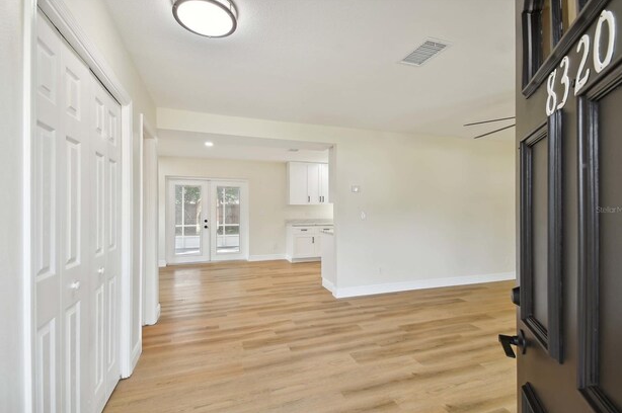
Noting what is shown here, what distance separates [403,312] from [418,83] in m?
2.63

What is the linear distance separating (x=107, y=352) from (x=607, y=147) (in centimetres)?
254

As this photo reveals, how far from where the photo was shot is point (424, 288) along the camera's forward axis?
4.56 metres

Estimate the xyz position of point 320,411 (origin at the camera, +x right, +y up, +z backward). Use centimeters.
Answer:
(6, -133, -183)

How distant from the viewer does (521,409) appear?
0.90 m

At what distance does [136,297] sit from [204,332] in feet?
2.86

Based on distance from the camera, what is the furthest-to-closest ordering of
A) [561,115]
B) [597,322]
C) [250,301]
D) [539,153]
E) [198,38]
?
[250,301] → [198,38] → [539,153] → [561,115] → [597,322]

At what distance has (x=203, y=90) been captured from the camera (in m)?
2.79

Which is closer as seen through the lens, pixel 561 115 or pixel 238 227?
pixel 561 115

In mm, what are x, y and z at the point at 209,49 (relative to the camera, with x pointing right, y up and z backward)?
(-747, 1155, -2087)

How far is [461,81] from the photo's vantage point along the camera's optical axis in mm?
2641

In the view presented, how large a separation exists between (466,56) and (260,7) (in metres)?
1.58

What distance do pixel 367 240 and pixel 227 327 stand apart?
2.30 m

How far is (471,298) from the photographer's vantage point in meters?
4.11

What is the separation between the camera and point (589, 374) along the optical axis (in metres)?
0.50

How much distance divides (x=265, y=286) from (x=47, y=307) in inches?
143

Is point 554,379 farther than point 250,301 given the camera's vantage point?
No

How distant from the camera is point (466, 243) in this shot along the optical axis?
4862 millimetres

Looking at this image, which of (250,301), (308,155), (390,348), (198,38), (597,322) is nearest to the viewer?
(597,322)

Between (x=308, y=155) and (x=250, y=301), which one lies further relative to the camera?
(x=308, y=155)

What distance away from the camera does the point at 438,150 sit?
15.4 feet

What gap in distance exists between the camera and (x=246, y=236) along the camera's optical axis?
691 centimetres

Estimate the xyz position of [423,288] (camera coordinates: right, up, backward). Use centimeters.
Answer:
(181, -133, -456)
